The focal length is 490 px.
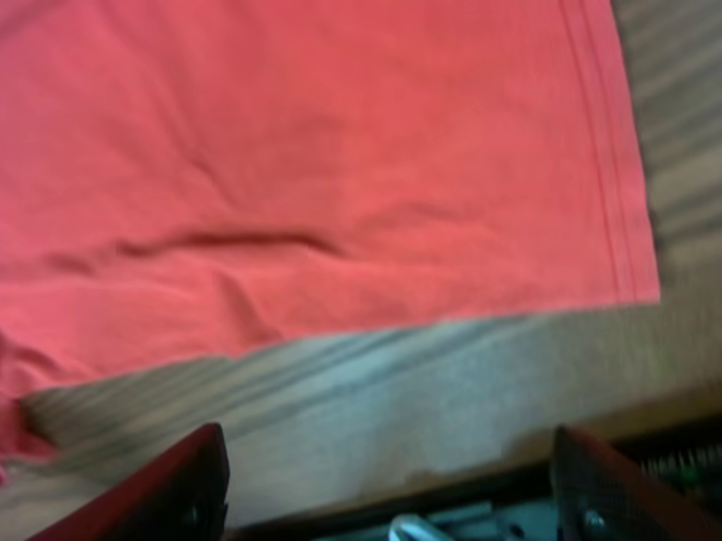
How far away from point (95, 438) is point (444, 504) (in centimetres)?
26.3

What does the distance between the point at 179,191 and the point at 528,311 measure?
0.170 metres

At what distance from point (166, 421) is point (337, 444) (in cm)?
12.3

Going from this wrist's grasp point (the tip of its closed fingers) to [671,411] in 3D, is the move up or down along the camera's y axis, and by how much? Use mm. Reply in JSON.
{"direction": "down", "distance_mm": 31}

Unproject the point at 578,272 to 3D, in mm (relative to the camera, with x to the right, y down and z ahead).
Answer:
(90, 1, 195)

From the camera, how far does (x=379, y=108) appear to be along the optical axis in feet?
0.610

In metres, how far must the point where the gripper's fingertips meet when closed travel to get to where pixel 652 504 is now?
0.046

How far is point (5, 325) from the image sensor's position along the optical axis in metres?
0.332

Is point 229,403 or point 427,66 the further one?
point 229,403

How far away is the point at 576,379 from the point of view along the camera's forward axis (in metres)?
0.223

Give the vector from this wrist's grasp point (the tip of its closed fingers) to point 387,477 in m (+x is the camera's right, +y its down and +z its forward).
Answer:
(0.009, 0.094, 0.207)

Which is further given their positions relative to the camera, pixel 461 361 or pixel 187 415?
pixel 187 415

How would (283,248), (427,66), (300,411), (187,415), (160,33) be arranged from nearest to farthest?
(427,66) < (160,33) < (283,248) < (300,411) < (187,415)

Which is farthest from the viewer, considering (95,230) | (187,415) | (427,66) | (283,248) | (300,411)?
(187,415)

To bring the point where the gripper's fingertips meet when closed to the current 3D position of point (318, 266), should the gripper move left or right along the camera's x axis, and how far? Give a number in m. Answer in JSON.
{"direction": "left", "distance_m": 0.027}

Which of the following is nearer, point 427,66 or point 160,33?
point 427,66

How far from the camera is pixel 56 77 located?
0.730 feet

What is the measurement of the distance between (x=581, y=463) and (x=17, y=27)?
0.867 ft

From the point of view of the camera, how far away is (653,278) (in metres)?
0.186

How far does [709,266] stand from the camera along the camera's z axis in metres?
0.177

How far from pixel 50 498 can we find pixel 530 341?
1.498 ft

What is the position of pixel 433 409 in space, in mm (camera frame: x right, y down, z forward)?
(40, 75, 260)

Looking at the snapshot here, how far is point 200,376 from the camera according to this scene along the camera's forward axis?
0.302m

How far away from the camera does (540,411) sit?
239mm

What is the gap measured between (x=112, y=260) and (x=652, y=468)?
285mm

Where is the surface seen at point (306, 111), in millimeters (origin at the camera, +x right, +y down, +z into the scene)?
(-21, -63, 196)

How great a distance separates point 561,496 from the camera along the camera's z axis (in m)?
0.089
